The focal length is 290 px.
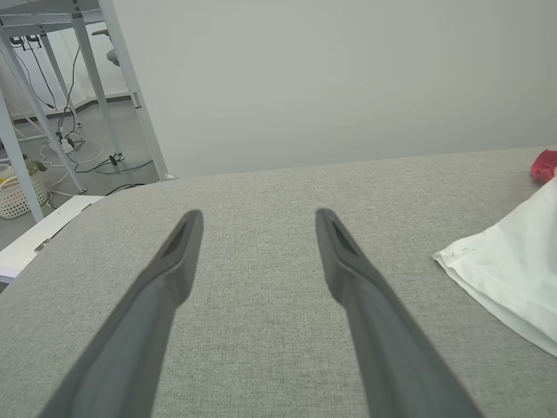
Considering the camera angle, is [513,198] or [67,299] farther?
[513,198]

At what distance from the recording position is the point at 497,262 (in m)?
0.234

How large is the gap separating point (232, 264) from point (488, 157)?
1.264 ft

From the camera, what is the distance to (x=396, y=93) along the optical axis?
586 millimetres

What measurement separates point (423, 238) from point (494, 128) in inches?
20.33

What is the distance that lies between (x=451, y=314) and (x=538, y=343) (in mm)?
50

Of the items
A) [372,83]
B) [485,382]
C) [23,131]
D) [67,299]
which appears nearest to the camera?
[485,382]

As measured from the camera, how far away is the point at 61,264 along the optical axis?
30.1cm

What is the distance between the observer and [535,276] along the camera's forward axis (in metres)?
0.224

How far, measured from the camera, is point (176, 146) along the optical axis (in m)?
0.666

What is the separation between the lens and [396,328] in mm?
65

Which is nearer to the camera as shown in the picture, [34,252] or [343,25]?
[343,25]

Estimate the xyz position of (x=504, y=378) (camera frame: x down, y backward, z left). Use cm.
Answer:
(10.1, -17.9, -13.4)

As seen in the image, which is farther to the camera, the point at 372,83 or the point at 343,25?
the point at 372,83

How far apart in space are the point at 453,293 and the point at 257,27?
0.525 meters

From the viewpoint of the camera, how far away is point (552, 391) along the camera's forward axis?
171mm

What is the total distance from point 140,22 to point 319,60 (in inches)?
14.11

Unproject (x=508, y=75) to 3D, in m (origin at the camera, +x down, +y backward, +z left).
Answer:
(-0.258, -0.565, -0.441)

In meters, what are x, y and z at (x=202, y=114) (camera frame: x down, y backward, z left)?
(-0.215, -0.616, 0.171)

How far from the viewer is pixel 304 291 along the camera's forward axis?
0.776 feet

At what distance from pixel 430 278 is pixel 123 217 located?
35.4cm

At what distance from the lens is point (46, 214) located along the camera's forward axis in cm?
107.1

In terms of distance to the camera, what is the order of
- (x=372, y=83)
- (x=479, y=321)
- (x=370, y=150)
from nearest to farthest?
(x=479, y=321) < (x=372, y=83) < (x=370, y=150)
